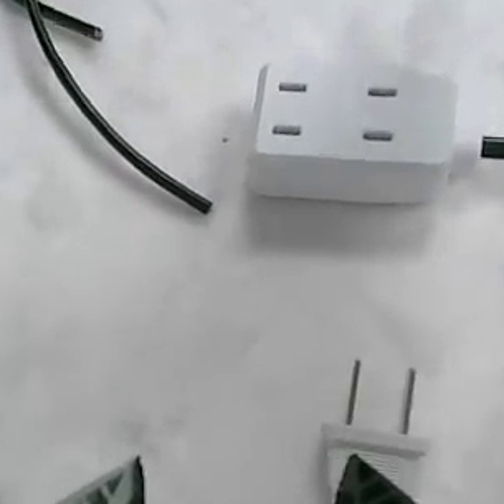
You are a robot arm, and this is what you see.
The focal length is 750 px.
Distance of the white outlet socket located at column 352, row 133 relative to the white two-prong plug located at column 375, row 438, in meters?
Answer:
Estimated: 0.07 m.
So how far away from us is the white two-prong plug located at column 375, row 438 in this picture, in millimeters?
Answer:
Around 174 mm.
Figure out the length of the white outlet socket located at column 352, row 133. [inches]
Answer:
Around 2 in, longest side.
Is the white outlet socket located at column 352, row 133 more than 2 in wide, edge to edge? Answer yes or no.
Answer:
no
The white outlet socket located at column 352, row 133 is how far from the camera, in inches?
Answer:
7 in.
